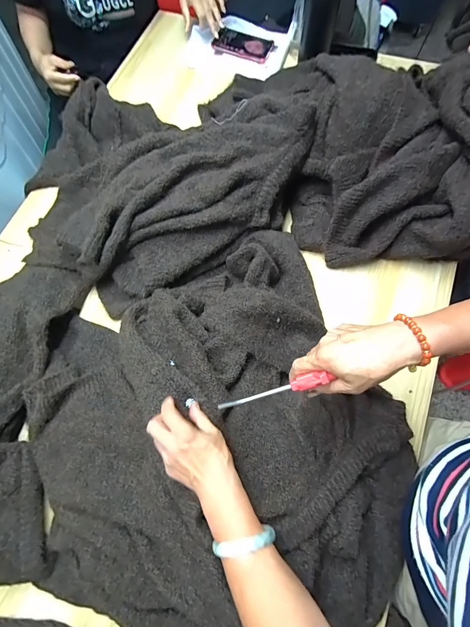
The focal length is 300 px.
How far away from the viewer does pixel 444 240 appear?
561 millimetres

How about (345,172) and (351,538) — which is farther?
(345,172)

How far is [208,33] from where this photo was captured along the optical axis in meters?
0.889

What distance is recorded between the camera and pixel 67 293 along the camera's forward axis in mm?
608

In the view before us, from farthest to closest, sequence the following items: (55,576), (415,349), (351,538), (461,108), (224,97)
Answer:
(224,97) > (461,108) > (55,576) > (351,538) > (415,349)

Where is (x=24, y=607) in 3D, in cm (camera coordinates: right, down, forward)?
(-34.2, 47.8, 44.8)

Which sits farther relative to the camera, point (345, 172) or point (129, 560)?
point (345, 172)

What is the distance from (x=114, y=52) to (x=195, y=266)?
80.9 centimetres

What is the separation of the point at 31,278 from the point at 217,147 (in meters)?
0.441

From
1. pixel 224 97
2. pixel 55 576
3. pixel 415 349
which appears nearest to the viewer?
pixel 415 349

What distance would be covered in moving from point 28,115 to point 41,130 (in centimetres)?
11.8

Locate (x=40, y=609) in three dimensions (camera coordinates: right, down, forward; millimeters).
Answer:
(-315, 481, 447)

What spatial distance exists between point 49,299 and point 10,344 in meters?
0.104

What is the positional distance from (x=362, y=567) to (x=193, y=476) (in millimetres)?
289

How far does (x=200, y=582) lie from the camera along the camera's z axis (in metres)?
0.378

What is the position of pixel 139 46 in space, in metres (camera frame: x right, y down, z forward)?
(-0.272, -0.761, 0.939)

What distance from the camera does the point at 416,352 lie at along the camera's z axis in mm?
301

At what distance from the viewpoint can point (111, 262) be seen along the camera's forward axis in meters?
0.585

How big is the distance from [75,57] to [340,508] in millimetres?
1391

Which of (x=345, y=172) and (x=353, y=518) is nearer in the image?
(x=353, y=518)

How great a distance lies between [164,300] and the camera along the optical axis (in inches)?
19.03

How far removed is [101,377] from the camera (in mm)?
527

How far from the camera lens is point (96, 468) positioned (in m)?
0.460
